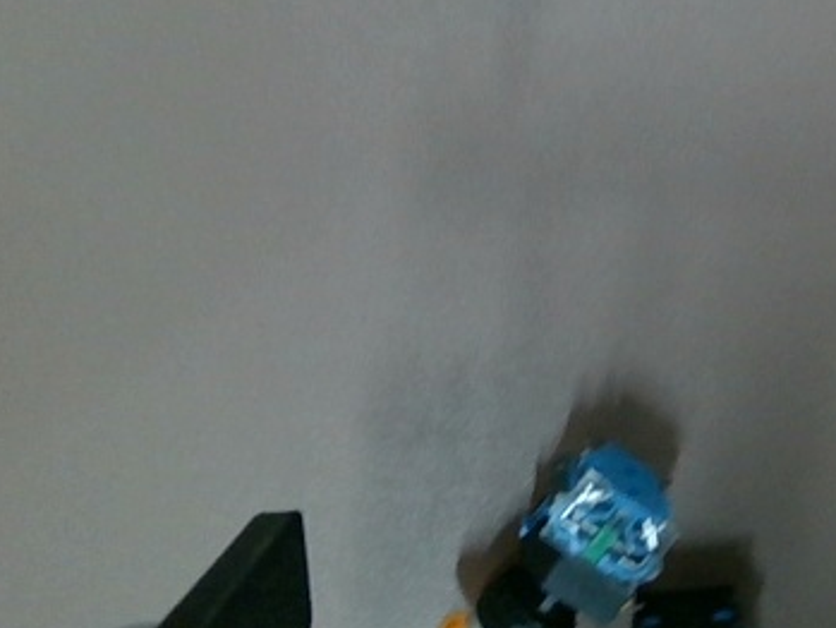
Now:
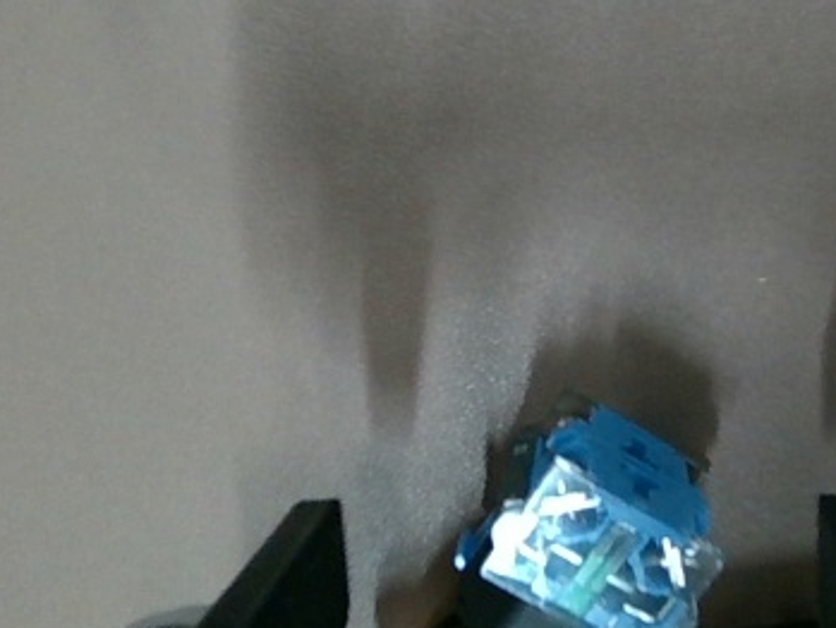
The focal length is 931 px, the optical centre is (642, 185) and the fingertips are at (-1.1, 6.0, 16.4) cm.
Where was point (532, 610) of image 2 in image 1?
[567, 559]
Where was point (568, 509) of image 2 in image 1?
[593, 500]
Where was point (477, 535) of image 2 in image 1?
[535, 515]
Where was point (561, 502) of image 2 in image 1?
[589, 496]
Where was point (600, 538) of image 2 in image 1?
[609, 518]
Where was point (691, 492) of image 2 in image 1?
[660, 497]
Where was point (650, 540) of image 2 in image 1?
[637, 520]
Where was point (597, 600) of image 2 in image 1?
[605, 554]
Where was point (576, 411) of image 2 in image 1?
[594, 445]
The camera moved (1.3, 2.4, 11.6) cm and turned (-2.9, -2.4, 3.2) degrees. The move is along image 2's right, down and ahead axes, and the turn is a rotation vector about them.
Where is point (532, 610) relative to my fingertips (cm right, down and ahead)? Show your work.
Same point in image 1: (567, 559)
Lens distortion: small
Without the rotation = (567, 559) rotated by (2.9, 2.4, -3.2) degrees = (626, 507)
Shift in y = 507 − 610 = -103 px
Pixels from centre = 507 − 185 = 322 px
Depth = (focal length × move down − pixels from centre × move ahead) / shift = (931 × 2.4 − 322 × 11.6) / (-103) = (2234.4 − 3735.2) / (-103) = -1500.8 / (-103) = 14.6 cm
Right of the camera = (x − centre x) × depth / focal length = (532 − 642) × 14.6 / 931 = -1.7 cm
Down from the camera = (y − centre y) × depth / focal length = (610 − 185) × 14.6 / 931 = 6.7 cm
From the fingertips = (right, down, depth) − fingertips = (-1.7, 6.7, 14.6) − (-1.1, 6.0, 16.4) = (-0.6, 0.7, -1.8) cm
Is that point where the fingertips would close? yes
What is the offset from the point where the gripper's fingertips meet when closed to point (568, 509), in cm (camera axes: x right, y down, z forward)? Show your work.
Same point in image 1: (593, 500)
Lens distortion: small
Without the rotation = (593, 500) rotated by (2.9, 2.4, -3.2) degrees = (649, 449)
Shift in x = 649 − 568 = 81 px
Pixels from centre = 649 − 642 = 7 px
Depth = (focal length × move right − pixels from centre × move ahead) / shift = (931 × 1.3 − 7 × 11.6) / 81 = (1210.3 − 81.2) / 81 = 1129.1 / 81 = 13.9 cm
Right of the camera = (x − centre x) × depth / focal length = (568 − 642) × 13.9 / 931 = -1.1 cm
Down from the camera = (y − centre y) × depth / focal length = (509 − 185) × 13.9 / 931 = 4.8 cm
From the fingertips = (right, down, depth) − fingertips = (-1.1, 4.8, 13.9) − (-1.1, 6.0, 16.4) = (0.0, -1.2, -2.5) cm
Is that point where the fingertips would close? maybe
